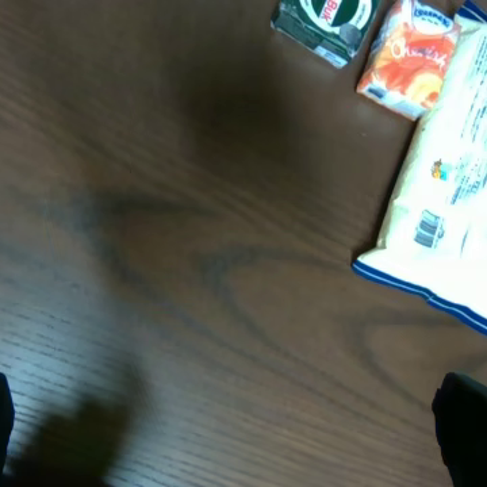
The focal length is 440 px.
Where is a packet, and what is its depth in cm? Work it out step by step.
Pixel: (413, 46)
Endpoints: (375, 41), (444, 74)
Size in pixels = √((444 − 375)² + (74 − 41)²) = 76 px
True size ≈ 5.3 cm
Distance = focal length × true size / size in pixels = 440 × 5.3 / 76 = 30.7 cm
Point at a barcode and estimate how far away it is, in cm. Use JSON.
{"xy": [428, 232], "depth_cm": 29.5}
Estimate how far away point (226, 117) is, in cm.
29.7
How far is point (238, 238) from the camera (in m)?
0.294
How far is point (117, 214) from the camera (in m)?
0.275
